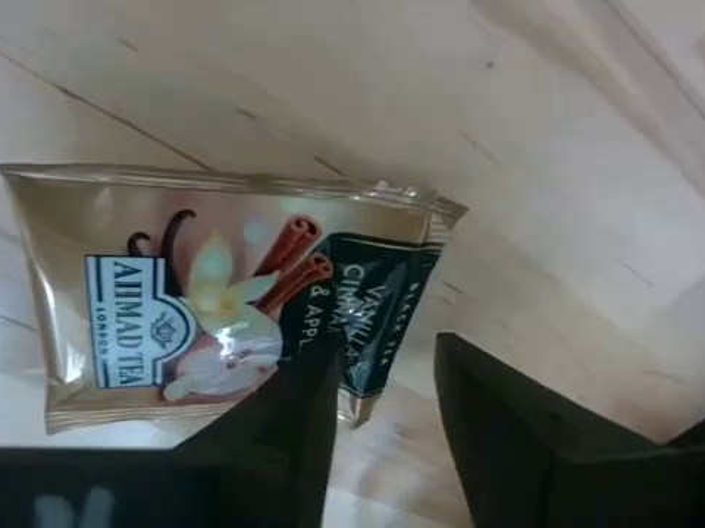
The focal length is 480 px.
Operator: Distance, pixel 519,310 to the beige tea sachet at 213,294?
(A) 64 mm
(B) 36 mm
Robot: A
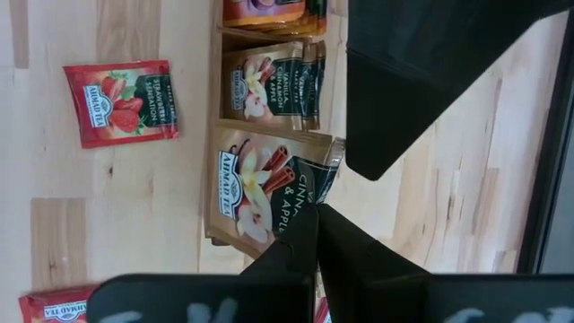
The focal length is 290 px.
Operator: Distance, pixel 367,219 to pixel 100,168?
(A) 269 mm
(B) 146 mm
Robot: A
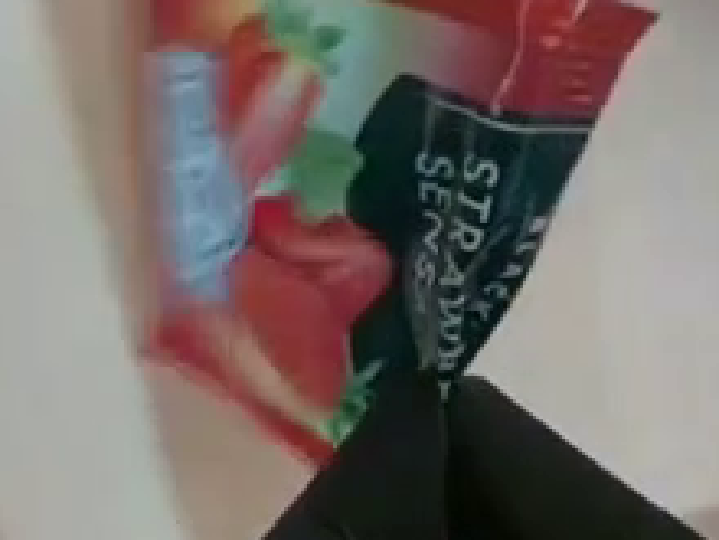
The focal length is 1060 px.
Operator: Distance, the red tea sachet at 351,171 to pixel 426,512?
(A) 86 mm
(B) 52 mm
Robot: B
